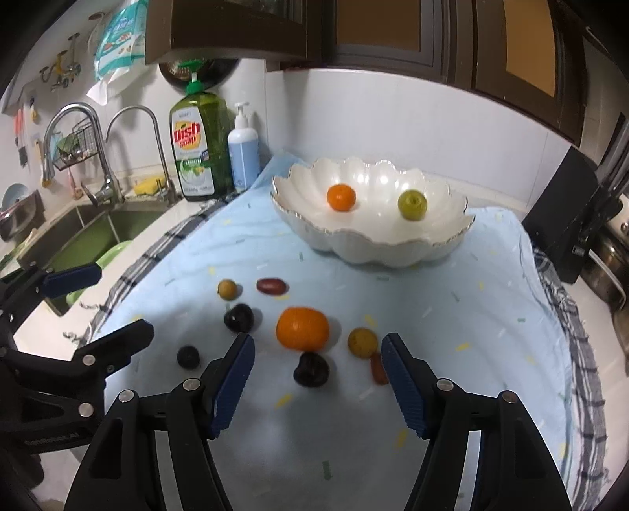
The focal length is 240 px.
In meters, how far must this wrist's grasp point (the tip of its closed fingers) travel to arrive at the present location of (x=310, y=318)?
0.057

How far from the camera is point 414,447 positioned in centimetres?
13.3

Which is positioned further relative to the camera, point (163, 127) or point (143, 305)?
point (163, 127)

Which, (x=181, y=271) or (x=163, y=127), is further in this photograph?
(x=163, y=127)

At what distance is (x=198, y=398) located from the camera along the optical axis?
0.223ft

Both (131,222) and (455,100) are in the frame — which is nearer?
(455,100)

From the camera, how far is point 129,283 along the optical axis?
25.3 cm

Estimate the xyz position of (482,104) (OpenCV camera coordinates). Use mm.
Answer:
(304, -307, 289)

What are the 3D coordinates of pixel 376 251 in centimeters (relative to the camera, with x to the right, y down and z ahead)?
(5.7, -1.8, 23.1)

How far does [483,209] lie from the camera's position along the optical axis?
1.284 ft

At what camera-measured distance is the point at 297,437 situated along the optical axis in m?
0.144

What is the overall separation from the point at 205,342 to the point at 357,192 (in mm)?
348

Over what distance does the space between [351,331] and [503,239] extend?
349 mm

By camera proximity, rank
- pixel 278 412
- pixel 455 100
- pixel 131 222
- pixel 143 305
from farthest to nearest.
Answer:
pixel 131 222 → pixel 455 100 → pixel 143 305 → pixel 278 412

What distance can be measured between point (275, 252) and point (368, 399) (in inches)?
8.10

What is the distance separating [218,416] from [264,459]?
0.343 feet

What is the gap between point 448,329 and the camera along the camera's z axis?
0.214 m

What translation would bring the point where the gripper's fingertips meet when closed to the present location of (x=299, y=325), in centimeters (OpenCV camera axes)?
(-1.5, 0.6, 5.4)

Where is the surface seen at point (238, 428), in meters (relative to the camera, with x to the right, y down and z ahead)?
(-0.060, 0.118, 0.146)

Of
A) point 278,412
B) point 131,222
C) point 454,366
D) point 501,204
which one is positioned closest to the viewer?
point 278,412

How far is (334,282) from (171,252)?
0.764 ft

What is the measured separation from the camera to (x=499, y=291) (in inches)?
9.94

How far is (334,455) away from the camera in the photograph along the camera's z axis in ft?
0.436

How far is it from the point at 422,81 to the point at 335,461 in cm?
52.6

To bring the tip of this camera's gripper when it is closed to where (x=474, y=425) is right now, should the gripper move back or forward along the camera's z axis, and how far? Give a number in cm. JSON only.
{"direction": "back", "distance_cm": 7.0}

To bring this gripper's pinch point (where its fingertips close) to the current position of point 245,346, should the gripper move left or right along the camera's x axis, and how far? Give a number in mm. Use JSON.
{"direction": "left", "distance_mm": 35}

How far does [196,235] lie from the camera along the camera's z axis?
12.93 inches
